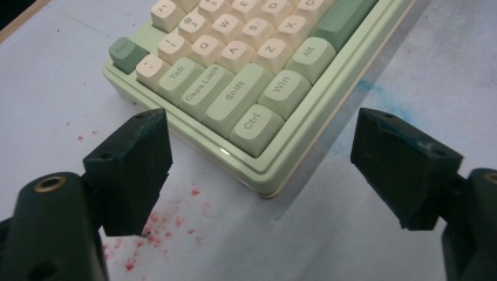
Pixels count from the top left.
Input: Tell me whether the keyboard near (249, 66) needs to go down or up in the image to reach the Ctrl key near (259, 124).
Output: down
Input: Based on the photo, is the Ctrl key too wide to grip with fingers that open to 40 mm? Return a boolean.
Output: False
